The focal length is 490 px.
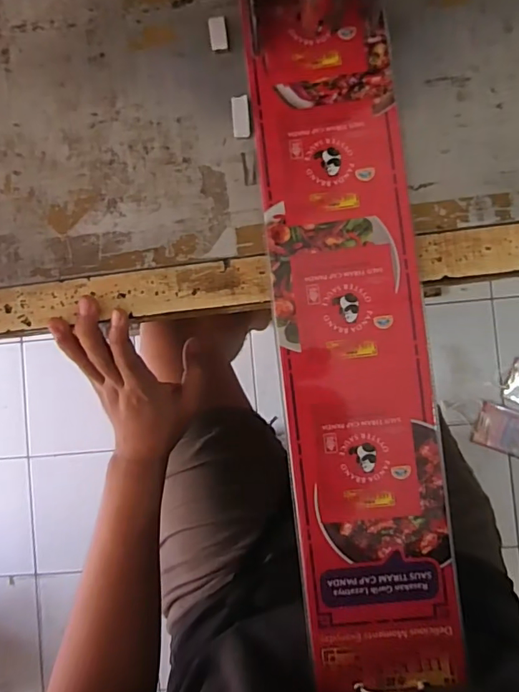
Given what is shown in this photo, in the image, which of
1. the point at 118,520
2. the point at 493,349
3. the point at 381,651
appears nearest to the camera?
the point at 381,651

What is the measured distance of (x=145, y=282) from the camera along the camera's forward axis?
37.5 centimetres

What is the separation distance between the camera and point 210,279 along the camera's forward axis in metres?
0.372

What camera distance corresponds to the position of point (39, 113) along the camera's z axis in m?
0.382

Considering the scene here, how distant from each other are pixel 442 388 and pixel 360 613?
0.954m

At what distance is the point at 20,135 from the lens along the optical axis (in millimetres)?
385

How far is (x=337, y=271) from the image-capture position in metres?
0.361

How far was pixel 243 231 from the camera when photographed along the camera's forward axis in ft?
1.205

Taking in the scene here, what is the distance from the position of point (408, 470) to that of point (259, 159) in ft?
0.825

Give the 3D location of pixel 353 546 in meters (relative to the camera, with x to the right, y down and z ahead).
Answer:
(0.068, 0.145, 0.356)

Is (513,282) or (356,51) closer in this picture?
(356,51)

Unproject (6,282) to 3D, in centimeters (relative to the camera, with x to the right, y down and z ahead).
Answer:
(-19.5, -4.9, 37.7)

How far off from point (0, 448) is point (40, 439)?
0.363 ft

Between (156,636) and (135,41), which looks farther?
(156,636)

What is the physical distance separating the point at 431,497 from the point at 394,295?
0.481 feet

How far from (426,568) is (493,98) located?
0.343 metres

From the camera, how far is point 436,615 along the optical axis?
352 mm

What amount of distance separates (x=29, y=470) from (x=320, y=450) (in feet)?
3.857

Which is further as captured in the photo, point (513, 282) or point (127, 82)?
point (513, 282)

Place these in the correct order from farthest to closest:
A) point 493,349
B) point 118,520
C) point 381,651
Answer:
1. point 493,349
2. point 118,520
3. point 381,651

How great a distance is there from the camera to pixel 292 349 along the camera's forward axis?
14.12 inches

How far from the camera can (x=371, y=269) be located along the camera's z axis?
0.360 meters

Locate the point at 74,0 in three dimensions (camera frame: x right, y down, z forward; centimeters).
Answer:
(-14.5, -26.9, 38.7)
